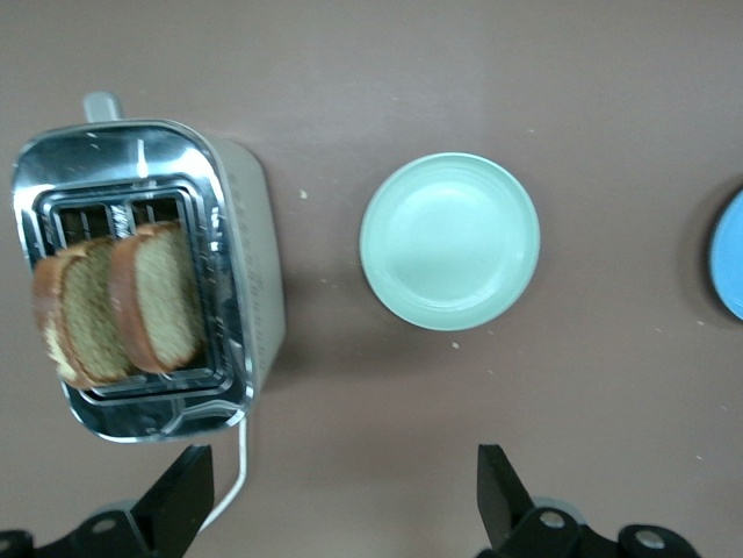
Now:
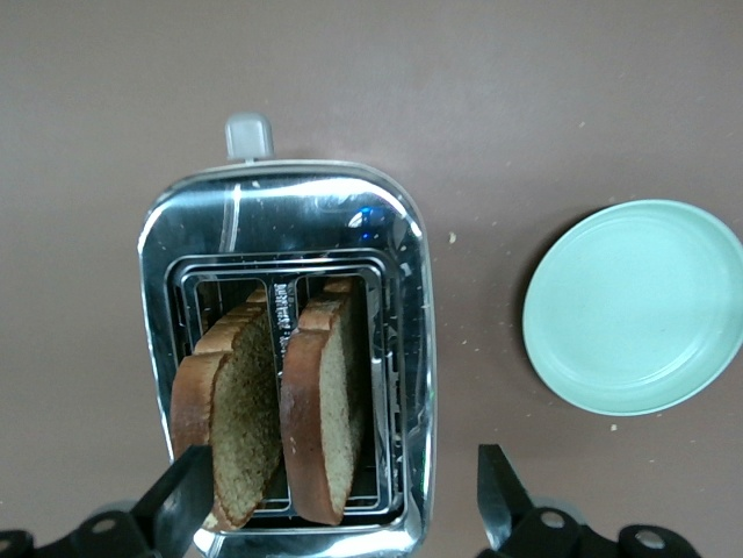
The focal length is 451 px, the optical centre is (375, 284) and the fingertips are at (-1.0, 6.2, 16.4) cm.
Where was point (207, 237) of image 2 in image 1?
[60, 174]
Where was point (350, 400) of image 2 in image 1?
[186, 297]
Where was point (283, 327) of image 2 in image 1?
[123, 237]
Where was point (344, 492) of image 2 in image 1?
[175, 355]
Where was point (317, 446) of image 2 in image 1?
[135, 306]
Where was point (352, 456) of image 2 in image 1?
[191, 339]
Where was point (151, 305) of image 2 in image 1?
[24, 227]
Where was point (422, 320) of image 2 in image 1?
[222, 227]
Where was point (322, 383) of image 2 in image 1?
[139, 264]
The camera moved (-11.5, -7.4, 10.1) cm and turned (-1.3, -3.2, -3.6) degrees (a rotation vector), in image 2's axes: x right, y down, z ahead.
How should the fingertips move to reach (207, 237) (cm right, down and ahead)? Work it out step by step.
In image 1: (60, 174)
Lens distortion: small
With the camera's turn undone = (60, 174) rotated by (1.3, 3.2, 3.6) degrees = (102, 149)
Disparity in x = 102 - 207 = -105 px
Pixels from centre = 102 - 375 = -273 px
Depth = (focal length * move right - pixels from centre * move ahead) / disparity = (451 * (-11.5) - (-273) * 10.1) / (-105) = (-5186.5 - (-2757.3)) / (-105) = -2429.2 / (-105) = 23.1 cm
Right of the camera = (x - centre x) * depth / focal length = (207 - 375) * 23.1 / 451 = -8.6 cm
Down from the camera = (y - centre y) * depth / focal length = (237 - 284) * 23.1 / 451 = -2.4 cm
From the fingertips = (right, down, depth) - fingertips = (-8.6, -2.4, 23.1) - (-1.0, 6.2, 16.4) = (-7.6, -8.6, 6.7) cm
Between the fingers? no
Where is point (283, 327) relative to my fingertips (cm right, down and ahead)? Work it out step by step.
In image 1: (123, 237)
Lens distortion: small
With the camera's turn undone = (123, 237) rotated by (1.3, 3.2, 3.6) degrees = (158, 214)
Disparity in x = 158 - 283 = -125 px
Pixels from centre = 158 - 375 = -217 px
Depth = (focal length * move right - pixels from centre * move ahead) / disparity = (451 * (-11.5) - (-217) * 10.1) / (-125) = (-5186.5 - (-2191.7)) / (-125) = -2994.8 / (-125) = 24.0 cm
Right of the camera = (x - centre x) * depth / focal length = (283 - 375) * 24.0 / 451 = -4.9 cm
Down from the camera = (y - centre y) * depth / focal length = (327 - 284) * 24.0 / 451 = 2.3 cm
From the fingertips = (right, down, depth) - fingertips = (-4.9, 2.3, 24.0) - (-1.0, 6.2, 16.4) = (-3.9, -3.9, 7.6) cm
Between the fingers? no
